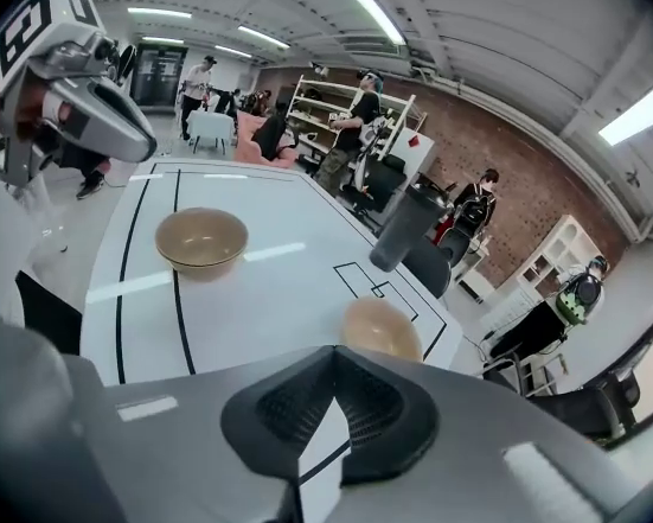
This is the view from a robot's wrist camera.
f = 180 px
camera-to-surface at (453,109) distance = 1.99 m.
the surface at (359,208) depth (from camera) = 2.49 m.
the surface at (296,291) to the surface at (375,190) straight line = 2.45 m.
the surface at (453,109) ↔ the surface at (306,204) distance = 3.49 m.
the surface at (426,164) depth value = 2.29 m.
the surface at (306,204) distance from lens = 0.51 m.
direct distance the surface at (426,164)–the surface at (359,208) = 1.27 m.
